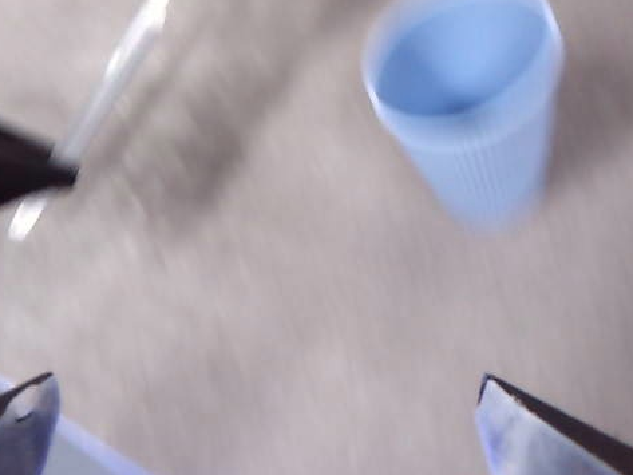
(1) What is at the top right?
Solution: It is a light blue cup with ridged sides.
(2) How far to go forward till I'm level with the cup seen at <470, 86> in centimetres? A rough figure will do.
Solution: 22 cm
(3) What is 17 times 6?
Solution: 17 times 6 is 102.
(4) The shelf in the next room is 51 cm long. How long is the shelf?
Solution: The shelf is 51 cm long.
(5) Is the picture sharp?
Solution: No, it is noticeably blurred, apparently by motion.
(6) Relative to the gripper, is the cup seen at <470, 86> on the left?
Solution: no
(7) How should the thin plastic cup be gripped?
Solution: Gently, without squeezing it
